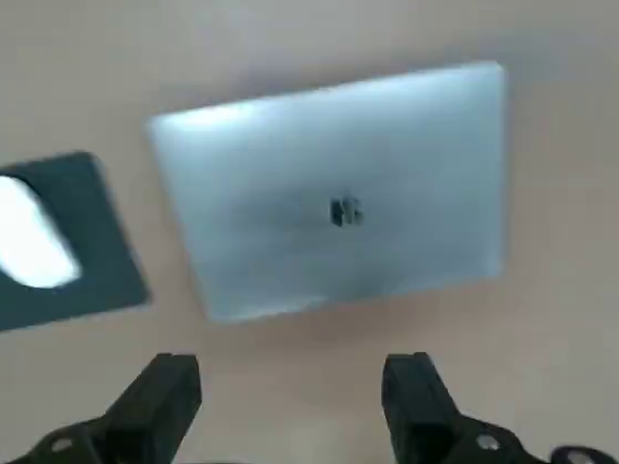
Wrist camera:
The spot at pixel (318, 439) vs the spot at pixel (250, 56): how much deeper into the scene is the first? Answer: 17.5 cm
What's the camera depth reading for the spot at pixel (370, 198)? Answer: 40.4 cm
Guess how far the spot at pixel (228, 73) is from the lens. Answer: 36.6 cm
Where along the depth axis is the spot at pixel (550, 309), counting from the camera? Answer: 47.4 cm
